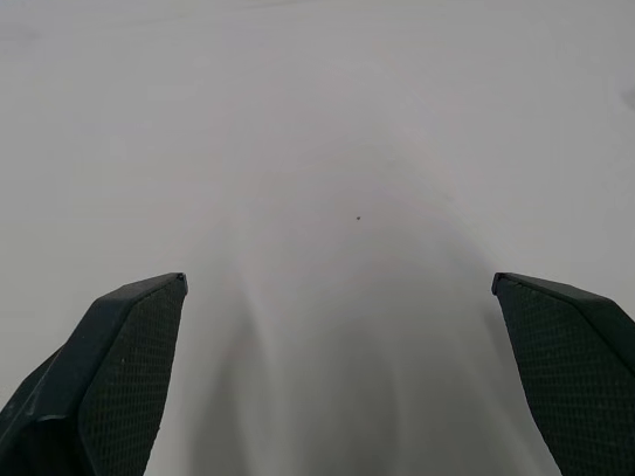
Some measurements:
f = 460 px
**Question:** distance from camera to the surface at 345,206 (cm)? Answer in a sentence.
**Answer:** Looking through the camera, the surface at 345,206 is about 16.4cm away.

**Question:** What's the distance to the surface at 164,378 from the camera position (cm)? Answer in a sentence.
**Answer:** Along the camera's viewing axis, the surface at 164,378 is 8.7cm out.

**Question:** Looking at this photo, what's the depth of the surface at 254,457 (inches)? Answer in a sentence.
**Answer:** The range from the camera to the surface at 254,457 is 4.3in.

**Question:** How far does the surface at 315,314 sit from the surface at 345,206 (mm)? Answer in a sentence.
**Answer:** The estimated distance from the surface at 315,314 to the surface at 345,206 is 46mm.

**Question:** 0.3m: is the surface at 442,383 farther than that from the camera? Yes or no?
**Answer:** No

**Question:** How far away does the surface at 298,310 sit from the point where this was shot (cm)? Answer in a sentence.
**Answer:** From where the picture was taken, the surface at 298,310 is about 13.6cm away.

